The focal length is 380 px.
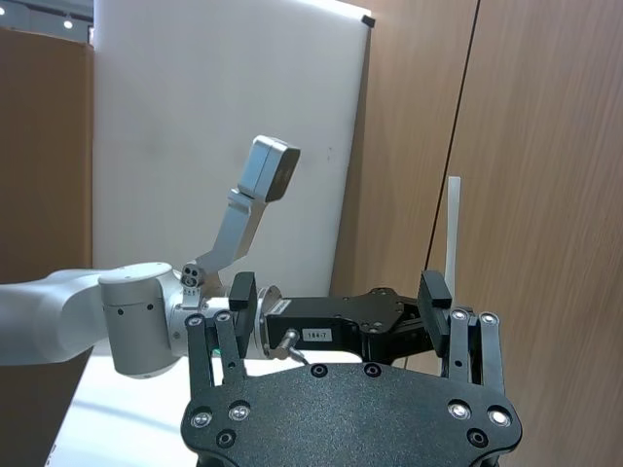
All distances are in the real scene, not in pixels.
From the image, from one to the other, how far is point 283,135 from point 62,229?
0.476m

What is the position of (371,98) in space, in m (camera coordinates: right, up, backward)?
(0.121, 0.280, -0.794)

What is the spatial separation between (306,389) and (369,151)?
72.7cm

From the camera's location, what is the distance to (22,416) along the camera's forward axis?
2.493 ft

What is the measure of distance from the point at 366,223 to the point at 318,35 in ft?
1.318

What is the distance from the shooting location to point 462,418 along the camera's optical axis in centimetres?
10.2

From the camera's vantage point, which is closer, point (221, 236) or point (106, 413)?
point (221, 236)

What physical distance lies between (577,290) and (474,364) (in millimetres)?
311

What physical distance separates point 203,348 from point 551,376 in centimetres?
40.2

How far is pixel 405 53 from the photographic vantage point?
0.677 metres

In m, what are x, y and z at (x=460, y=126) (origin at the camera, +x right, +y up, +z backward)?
(0.210, 0.151, -0.542)

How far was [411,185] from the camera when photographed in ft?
2.123

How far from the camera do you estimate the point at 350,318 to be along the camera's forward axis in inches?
10.53

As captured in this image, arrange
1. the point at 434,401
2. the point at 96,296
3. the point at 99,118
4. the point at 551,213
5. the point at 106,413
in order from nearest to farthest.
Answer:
the point at 434,401 < the point at 96,296 < the point at 551,213 < the point at 106,413 < the point at 99,118

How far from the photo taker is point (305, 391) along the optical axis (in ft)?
0.367

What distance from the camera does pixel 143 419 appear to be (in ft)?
1.680

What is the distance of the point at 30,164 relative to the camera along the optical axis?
68.4 centimetres

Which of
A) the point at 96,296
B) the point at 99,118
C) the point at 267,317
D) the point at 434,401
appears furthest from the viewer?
the point at 99,118

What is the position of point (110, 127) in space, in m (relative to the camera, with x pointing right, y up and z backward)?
(-0.391, 0.203, -0.732)

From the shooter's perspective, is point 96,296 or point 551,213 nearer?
point 96,296

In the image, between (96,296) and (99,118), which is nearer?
(96,296)

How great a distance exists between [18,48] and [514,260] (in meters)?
0.824

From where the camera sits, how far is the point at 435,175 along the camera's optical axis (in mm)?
584
